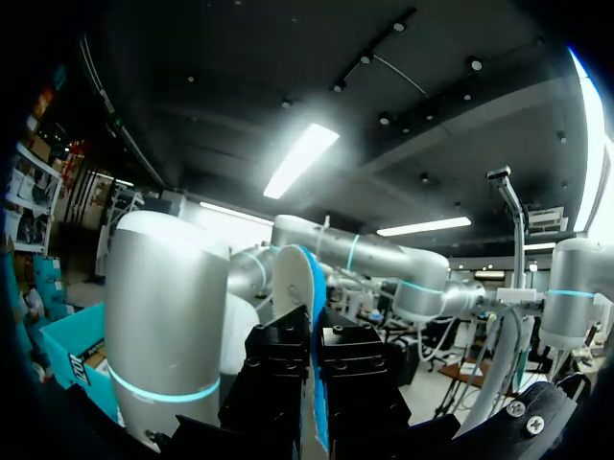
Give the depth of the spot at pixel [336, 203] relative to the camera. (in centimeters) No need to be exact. 433cm
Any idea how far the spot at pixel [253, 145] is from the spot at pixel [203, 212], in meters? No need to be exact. 2.71m
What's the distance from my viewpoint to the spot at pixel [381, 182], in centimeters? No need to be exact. 309cm
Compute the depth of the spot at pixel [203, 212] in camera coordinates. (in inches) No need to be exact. 185in
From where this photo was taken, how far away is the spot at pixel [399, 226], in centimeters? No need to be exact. 403cm
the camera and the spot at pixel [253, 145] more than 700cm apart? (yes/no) No
